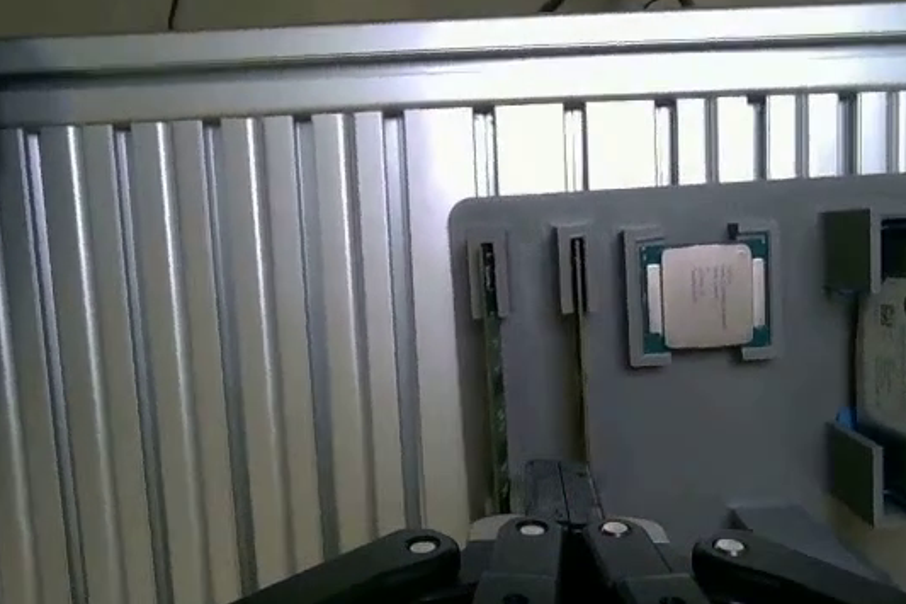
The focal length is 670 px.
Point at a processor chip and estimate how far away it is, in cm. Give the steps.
Pixel: (709, 276)
Edge pixels: (707, 245), (707, 347)
Apparent span = 347 - 245 = 102 px
Real span ≈ 4.2 cm
Distance from the camera = focal length × real span / apparent span = 670 × 4.2 / 102 = 27.6 cm
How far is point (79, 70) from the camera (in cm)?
29.1
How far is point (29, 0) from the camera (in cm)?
110.6
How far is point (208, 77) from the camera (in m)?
0.29
